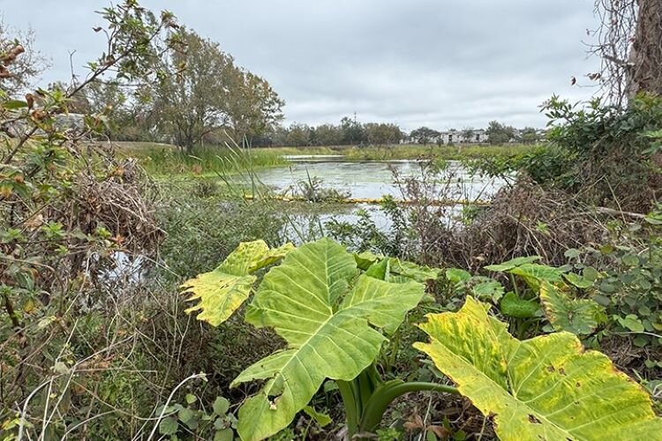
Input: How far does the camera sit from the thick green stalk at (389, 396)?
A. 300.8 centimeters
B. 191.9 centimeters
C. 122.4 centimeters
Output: C. 122.4 centimeters
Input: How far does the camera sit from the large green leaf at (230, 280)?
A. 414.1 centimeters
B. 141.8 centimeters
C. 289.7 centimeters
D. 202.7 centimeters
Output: B. 141.8 centimeters
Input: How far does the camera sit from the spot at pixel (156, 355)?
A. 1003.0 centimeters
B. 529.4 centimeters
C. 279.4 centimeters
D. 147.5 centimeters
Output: D. 147.5 centimeters
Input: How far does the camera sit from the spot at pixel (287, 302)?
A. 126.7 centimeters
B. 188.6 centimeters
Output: A. 126.7 centimeters
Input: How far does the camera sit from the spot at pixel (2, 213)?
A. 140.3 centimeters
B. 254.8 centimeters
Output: A. 140.3 centimeters
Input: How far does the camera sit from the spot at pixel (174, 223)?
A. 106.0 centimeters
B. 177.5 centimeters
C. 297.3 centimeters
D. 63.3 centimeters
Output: B. 177.5 centimeters
